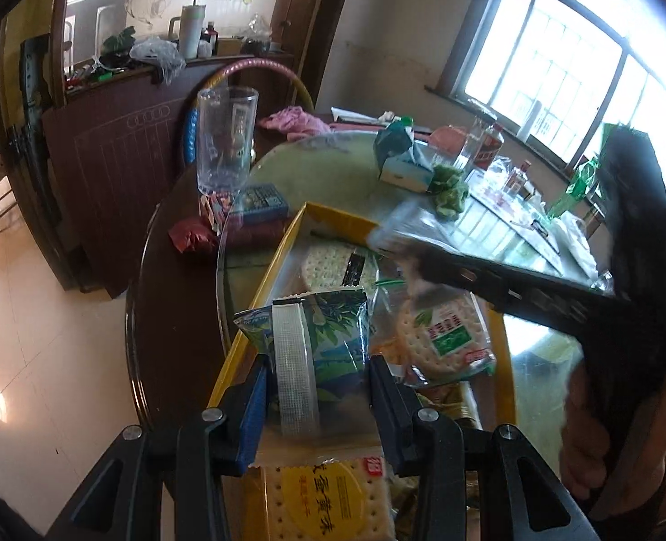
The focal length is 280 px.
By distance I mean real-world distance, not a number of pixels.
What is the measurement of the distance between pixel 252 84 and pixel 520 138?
1.467 m

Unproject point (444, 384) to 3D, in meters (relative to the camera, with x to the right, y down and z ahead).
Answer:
(0.082, 0.081, 0.180)

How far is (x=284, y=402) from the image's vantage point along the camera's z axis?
3.82 inches

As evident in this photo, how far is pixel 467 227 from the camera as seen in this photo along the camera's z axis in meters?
0.439

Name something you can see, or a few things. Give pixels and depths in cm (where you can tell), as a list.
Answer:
- green-and-blue snack packet [323, 327]: 12.2 cm
- yellow cardboard box [287, 237]: 23.0 cm
- tall clear glass [226, 142]
- round cracker packet [441, 337]: 19.8 cm
- square yellow-label cracker packet [323, 504]: 10.4 cm

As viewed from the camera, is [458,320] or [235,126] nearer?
[458,320]

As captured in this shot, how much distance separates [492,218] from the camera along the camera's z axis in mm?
503

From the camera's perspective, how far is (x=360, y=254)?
27.4 cm

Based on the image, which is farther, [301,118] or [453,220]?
[301,118]

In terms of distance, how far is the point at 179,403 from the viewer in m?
0.182

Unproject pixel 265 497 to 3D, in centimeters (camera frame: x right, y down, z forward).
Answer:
(-3.3, 11.4, 10.3)

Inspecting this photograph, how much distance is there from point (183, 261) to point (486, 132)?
2.839 ft

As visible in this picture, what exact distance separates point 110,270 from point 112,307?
160 mm

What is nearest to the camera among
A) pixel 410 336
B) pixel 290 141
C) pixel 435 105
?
pixel 410 336

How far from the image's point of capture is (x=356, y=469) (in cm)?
12.0

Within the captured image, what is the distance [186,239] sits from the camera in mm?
256

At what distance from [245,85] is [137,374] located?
1.367 m

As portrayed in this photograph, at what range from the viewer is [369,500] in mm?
109
